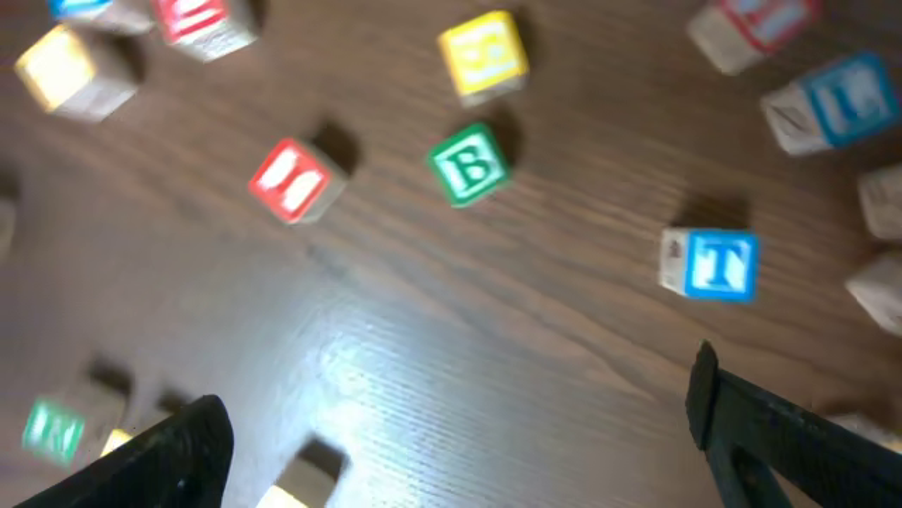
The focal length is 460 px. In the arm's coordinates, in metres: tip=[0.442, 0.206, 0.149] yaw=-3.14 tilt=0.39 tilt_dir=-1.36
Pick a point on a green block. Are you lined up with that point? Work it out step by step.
Green block: at (468, 162)
Spot straight below the gripper: (472, 304)
Error right in the picture ≈ -0.001 m
Error up in the picture ≈ 0.071 m
Picture right, in the arm's axes = (cos(yaw), sin(yaw)) = (cos(-3.14), sin(-3.14)) = (-1.000, -0.002)
Picture up, in the arm's axes = (-sin(yaw), cos(yaw)) = (0.002, -1.000)
Move = error right * picture right + error up * picture up = -0.001 * (-1.000, -0.002) + 0.071 * (0.002, -1.000) = (0.001, -0.071) m
Goal = tip + move = (0.442, 0.206) + (0.001, -0.071) = (0.443, 0.135) m
Distance to move = sqrt(0.001^2 + (-0.071)^2) = 0.071 m
Lined up (within 0.02 m)? 0.071 >= 0.02, so no
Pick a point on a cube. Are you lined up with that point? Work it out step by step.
Cube: at (481, 44)
Spot straight below the gripper: (472, 304)
Error right in the picture ≈ 0.004 m
Error up in the picture ≈ 0.122 m
Picture right, in the arm's axes = (cos(yaw), sin(yaw)) = (cos(-3.14), sin(-3.14)) = (-1.000, -0.002)
Picture up, in the arm's axes = (-sin(yaw), cos(yaw)) = (0.002, -1.000)
Move = error right * picture right + error up * picture up = 0.004 * (-1.000, -0.002) + 0.122 * (0.002, -1.000) = (-0.004, -0.122) m
Goal = tip + move = (0.442, 0.206) + (-0.004, -0.122) = (0.438, 0.084) m
Distance to move = sqrt((-0.004)^2 + (-0.122)^2) = 0.122 m
Lined up (within 0.02 m)? 0.122 >= 0.02, so no
